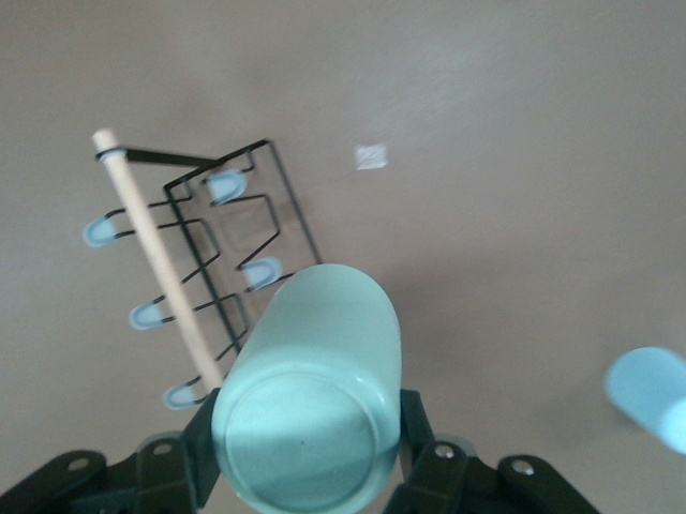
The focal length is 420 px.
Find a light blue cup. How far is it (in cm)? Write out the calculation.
Location: (306, 418)
Edge pixels: (223, 387), (399, 390)
Size in the image = sqrt((399 - 223)^2 + (390 - 387)^2) = 176 px
Physical size ≈ 5.3 cm
Distance from the camera = focal length * physical size / size in the image = 420 * 5.3 / 176 = 12.6 cm
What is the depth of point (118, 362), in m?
0.505
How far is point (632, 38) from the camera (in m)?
0.369
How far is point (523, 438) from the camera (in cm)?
45.2
